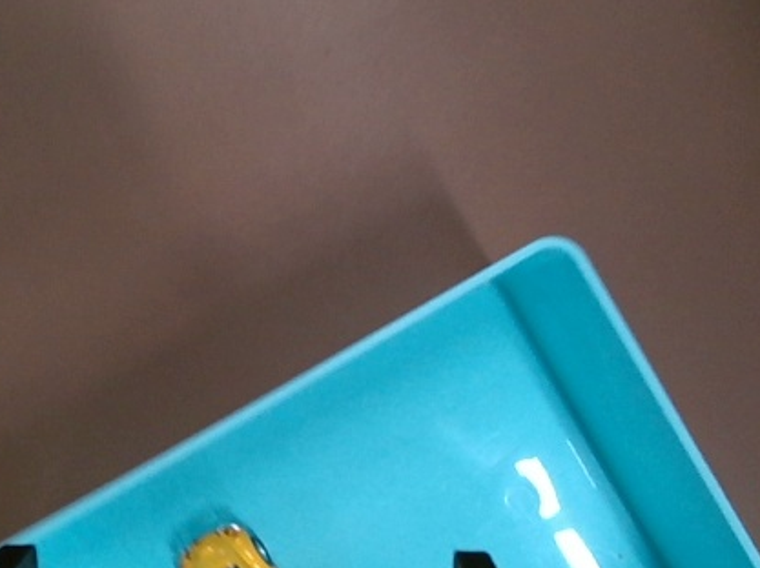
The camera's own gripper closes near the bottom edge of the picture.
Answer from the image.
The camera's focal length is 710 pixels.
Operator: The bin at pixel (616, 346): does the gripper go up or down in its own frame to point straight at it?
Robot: Up
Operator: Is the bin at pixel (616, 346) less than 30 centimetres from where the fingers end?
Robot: Yes
